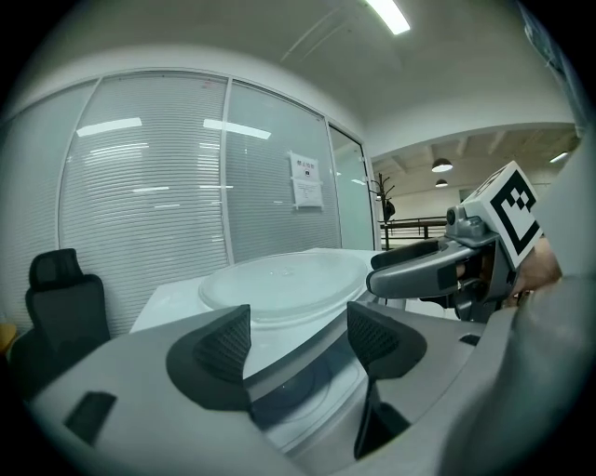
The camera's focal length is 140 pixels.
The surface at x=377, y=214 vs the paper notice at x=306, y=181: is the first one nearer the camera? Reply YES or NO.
NO
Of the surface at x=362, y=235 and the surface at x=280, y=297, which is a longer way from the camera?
the surface at x=362, y=235
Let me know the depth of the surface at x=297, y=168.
106.5 cm
